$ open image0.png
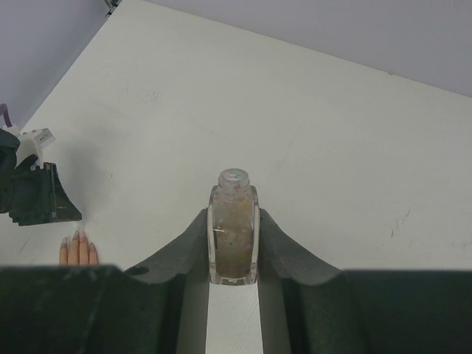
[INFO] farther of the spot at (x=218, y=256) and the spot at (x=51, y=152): the spot at (x=51, y=152)
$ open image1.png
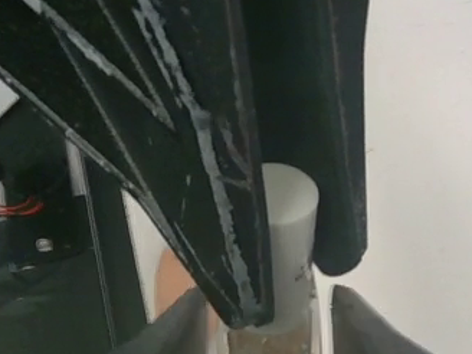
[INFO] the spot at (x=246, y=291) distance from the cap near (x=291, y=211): 0.017 metres
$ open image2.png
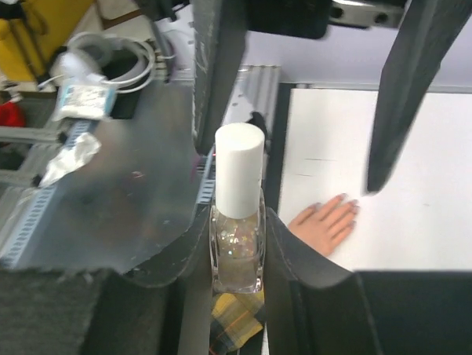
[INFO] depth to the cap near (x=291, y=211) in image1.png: 0.086 metres
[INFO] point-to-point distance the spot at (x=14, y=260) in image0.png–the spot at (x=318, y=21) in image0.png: 0.749 metres
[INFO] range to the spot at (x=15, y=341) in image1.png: 0.527 metres
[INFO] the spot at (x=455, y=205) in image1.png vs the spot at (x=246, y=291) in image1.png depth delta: 0.493 metres
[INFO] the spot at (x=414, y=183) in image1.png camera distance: 0.600 metres
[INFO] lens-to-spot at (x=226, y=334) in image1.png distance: 0.109 metres
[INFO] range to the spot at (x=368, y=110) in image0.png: 0.532 metres
